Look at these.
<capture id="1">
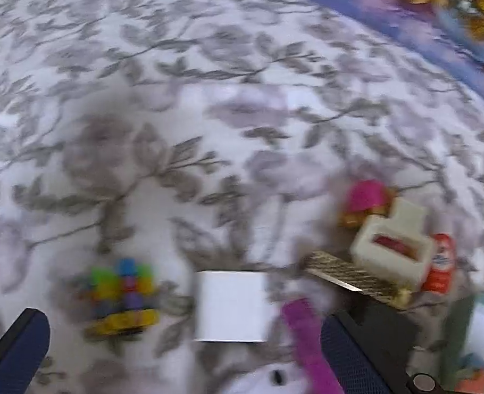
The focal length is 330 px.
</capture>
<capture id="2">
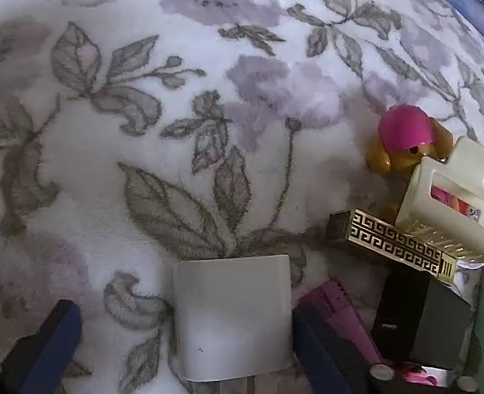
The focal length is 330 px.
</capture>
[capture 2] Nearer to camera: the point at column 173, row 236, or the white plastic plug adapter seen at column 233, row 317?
The white plastic plug adapter seen at column 233, row 317.
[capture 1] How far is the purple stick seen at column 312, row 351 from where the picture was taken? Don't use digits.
Eighteen centimetres.
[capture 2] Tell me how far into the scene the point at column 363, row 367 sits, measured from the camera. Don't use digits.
Eight centimetres.
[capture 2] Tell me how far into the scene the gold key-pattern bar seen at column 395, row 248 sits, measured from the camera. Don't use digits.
Fourteen centimetres.
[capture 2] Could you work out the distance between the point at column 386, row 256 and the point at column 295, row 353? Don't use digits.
Six centimetres.
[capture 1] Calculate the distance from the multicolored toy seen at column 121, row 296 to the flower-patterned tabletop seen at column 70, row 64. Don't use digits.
Twenty-six centimetres.
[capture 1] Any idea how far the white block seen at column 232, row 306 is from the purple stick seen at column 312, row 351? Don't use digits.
Six centimetres.
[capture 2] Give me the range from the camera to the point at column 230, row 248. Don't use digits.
Fourteen centimetres.
